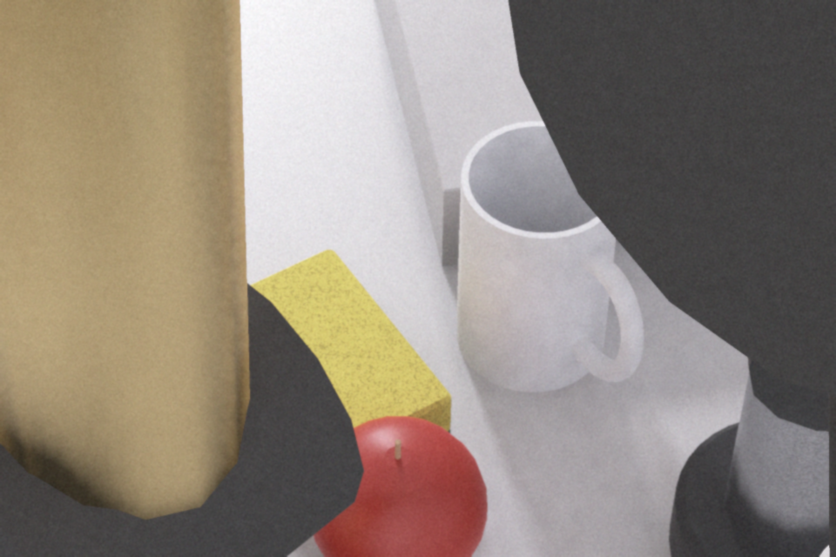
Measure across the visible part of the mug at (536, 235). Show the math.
Real span ≈ 12.4 cm
Edge pixels: (521, 123), (557, 389)
Span in the image = √((557 − 521)² + (389 − 123)²) = 268 px
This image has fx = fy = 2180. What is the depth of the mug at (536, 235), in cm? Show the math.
Distance from the camera = focal length × real span ÷ span in the image = 2180 × 12.4 ÷ 268 = 100.9 cm
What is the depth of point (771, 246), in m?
0.35
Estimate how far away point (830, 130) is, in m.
0.33
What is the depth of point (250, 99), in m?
1.11
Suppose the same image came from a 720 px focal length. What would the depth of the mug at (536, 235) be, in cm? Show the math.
Distance from the camera = focal length × real span ÷ span in the image = 720 × 12.4 ÷ 268 = 33.3 cm
